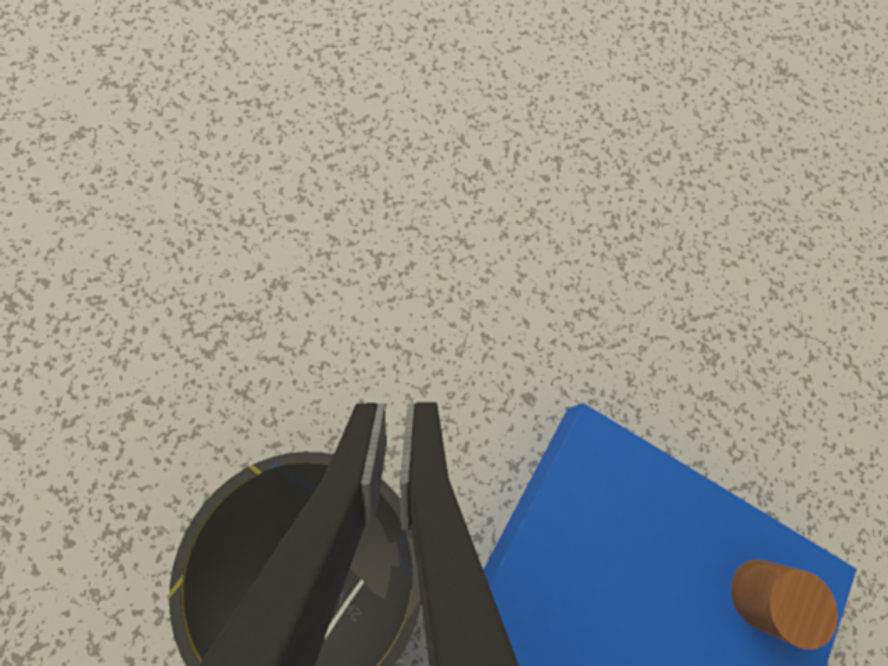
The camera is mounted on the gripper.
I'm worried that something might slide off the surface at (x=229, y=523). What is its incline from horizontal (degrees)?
About 56°.
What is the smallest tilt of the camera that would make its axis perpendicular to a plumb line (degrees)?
About 74°.
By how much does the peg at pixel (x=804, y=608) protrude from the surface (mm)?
About 20 mm.
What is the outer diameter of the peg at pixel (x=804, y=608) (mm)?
About 24 mm.
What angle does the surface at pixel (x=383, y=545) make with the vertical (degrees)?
About 43°.
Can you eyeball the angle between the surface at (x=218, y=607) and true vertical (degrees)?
About 37°.
